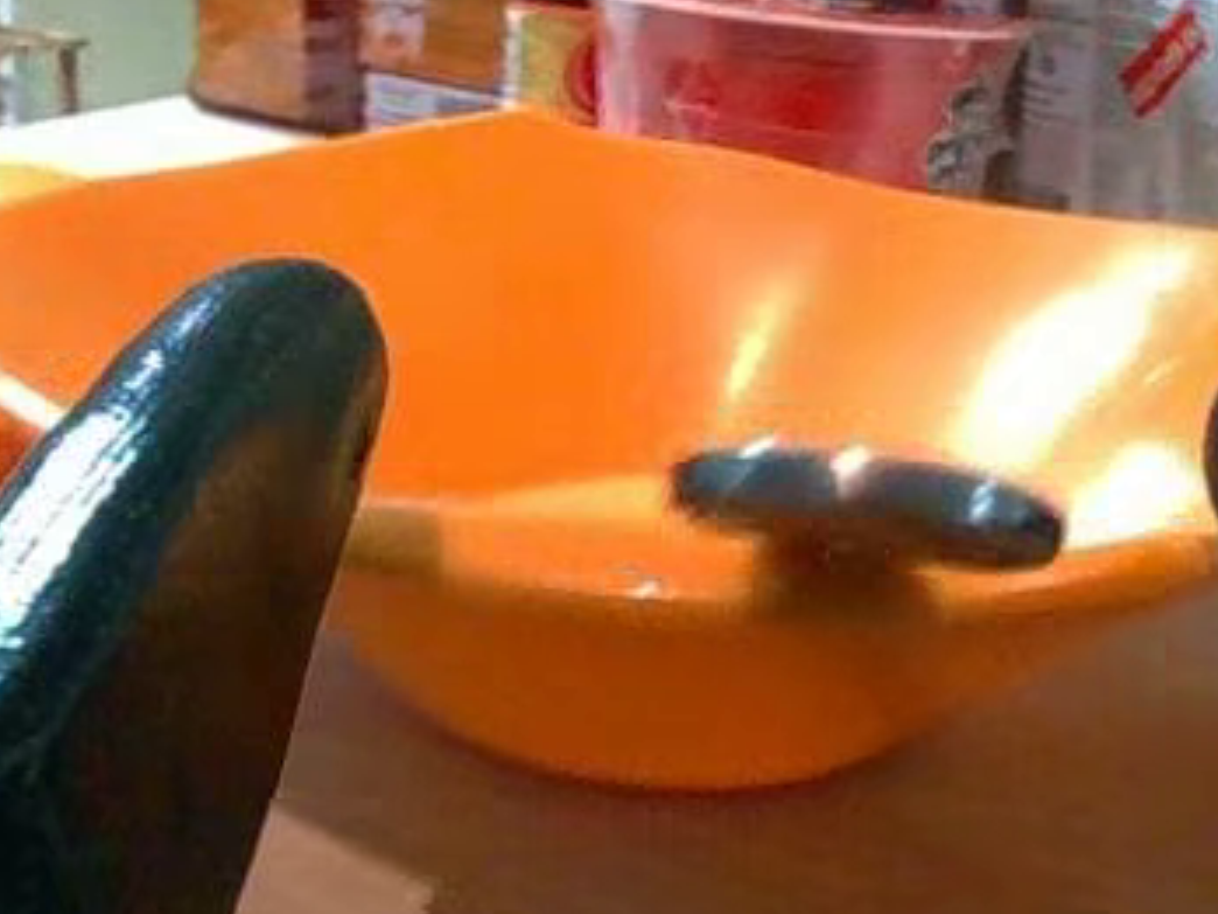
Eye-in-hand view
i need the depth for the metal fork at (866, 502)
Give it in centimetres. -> 9.0 centimetres from the camera.
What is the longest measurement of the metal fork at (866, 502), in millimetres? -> It comes to about 27 millimetres.
